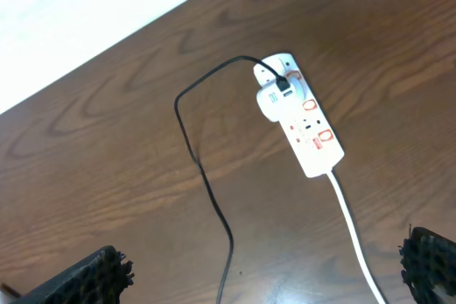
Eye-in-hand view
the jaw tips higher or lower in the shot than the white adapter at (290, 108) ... lower
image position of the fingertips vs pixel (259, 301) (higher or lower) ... higher
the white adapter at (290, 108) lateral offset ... 2 inches right
